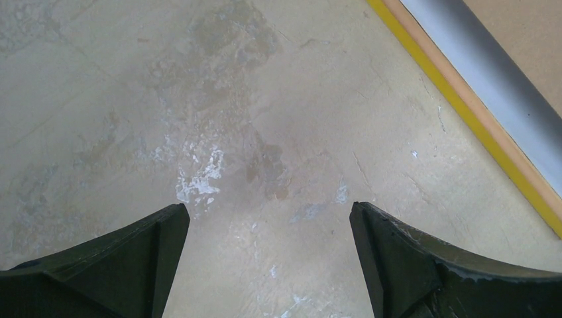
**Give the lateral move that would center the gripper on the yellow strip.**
Right by 13.8 centimetres

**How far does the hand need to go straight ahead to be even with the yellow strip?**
Approximately 20.5 centimetres

